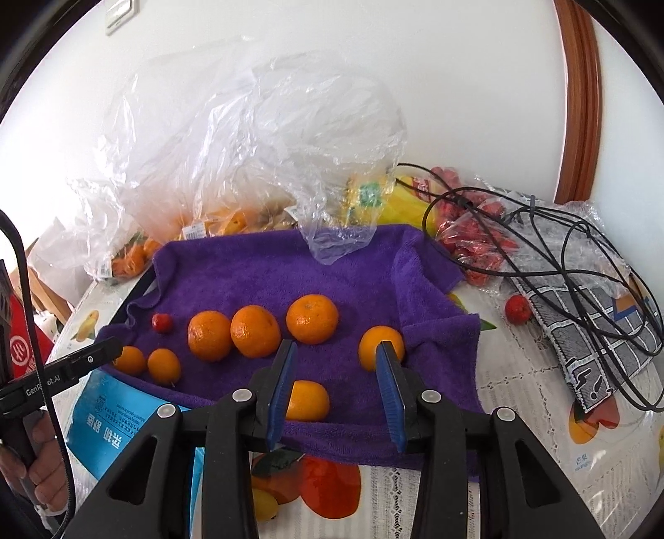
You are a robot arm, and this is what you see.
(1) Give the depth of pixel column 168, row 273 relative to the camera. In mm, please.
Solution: about 294 millimeters
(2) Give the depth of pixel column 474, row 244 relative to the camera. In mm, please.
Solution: about 234 millimeters
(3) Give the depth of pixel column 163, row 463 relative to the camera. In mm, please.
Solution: about 40 millimeters
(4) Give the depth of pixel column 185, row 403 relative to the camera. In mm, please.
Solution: about 127 millimeters
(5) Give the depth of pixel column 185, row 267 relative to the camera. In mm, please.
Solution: about 313 millimeters
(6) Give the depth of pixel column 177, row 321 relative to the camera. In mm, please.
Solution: about 243 millimeters
